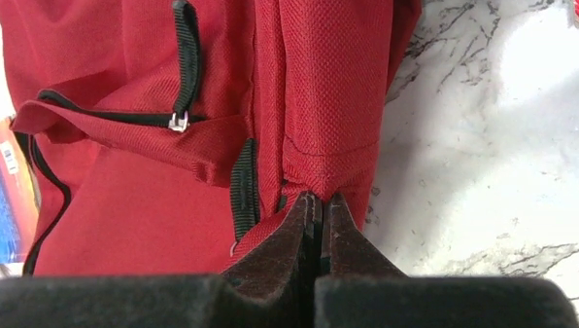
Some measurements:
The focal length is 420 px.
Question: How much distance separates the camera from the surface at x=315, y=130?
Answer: Close to 14.2 centimetres.

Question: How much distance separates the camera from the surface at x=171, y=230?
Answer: Close to 27.8 centimetres.

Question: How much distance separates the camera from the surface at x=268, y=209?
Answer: Close to 17.2 centimetres.

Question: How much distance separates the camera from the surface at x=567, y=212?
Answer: Close to 17.2 centimetres.

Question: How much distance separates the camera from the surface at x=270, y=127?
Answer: Close to 16.3 centimetres.

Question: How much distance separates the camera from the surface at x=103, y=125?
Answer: Close to 23.2 centimetres.

